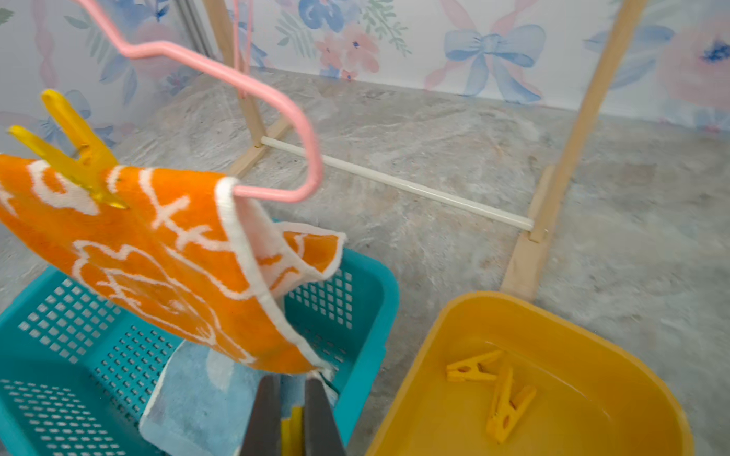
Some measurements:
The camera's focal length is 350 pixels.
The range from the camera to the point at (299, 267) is 7.8 inches.
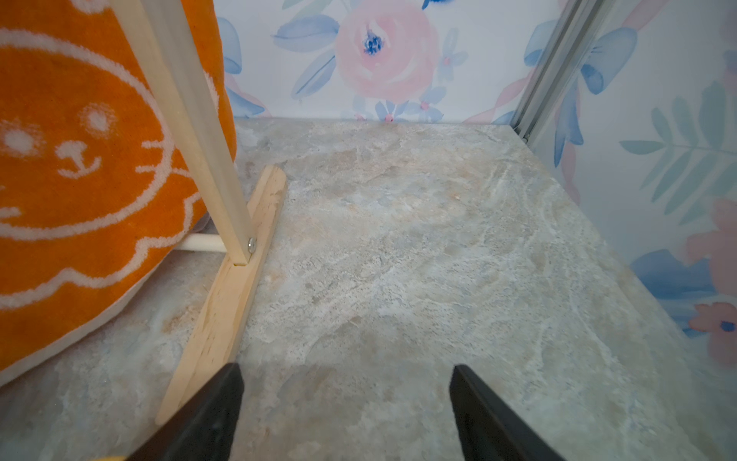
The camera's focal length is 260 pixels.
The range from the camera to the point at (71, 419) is 6.1 inches.
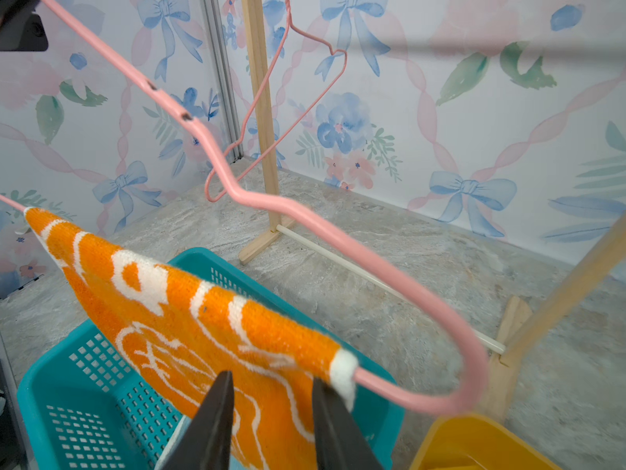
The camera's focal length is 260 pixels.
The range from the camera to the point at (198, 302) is 3.8 inches.
